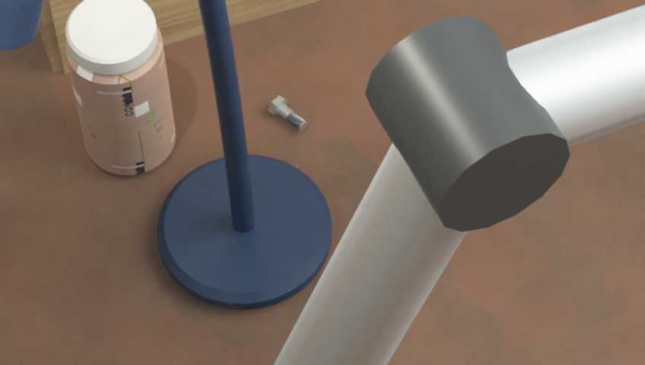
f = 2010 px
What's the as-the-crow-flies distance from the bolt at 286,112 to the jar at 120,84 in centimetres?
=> ~14cm
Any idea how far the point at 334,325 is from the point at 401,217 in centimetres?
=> roughly 9cm
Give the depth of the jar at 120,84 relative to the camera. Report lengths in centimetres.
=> Depth: 123cm.
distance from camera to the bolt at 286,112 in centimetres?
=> I'd estimate 133cm.
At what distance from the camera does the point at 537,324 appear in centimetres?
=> The depth is 125cm.
